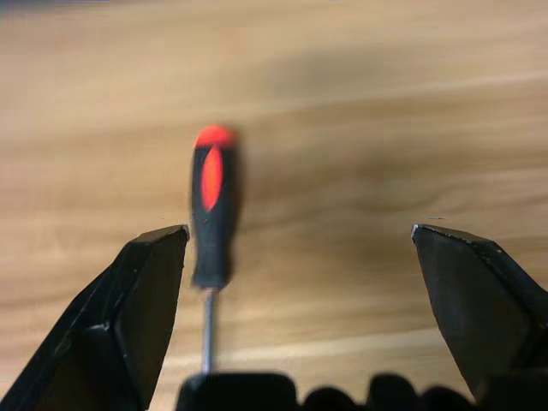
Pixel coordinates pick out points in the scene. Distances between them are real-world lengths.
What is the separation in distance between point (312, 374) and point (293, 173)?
114 mm

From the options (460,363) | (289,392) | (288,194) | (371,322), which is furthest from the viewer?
(288,194)

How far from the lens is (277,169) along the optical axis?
8.26 inches

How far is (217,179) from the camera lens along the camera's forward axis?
0.20 m

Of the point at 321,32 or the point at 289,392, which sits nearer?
the point at 289,392

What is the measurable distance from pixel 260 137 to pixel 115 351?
0.566 feet

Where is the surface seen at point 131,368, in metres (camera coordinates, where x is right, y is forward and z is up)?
(-0.027, 0.064, -0.031)

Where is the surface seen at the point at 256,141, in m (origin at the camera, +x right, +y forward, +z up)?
(-0.011, 0.216, 0.042)

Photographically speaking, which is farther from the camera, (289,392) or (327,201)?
(327,201)

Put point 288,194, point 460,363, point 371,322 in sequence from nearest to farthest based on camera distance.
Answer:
point 460,363
point 371,322
point 288,194

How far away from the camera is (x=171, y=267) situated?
87 mm

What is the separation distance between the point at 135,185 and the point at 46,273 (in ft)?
0.25

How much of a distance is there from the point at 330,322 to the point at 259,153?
0.358ft

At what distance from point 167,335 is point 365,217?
0.14 m

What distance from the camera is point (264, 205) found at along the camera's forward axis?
0.671 ft

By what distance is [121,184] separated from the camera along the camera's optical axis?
0.22m

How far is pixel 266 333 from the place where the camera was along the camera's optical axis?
0.19 metres

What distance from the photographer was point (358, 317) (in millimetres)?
180

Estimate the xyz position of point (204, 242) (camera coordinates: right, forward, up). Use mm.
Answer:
(-39, 189, -20)

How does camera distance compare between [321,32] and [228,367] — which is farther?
[321,32]

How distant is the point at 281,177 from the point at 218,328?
0.10 m

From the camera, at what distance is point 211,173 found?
19.6 cm

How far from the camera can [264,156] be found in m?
0.21
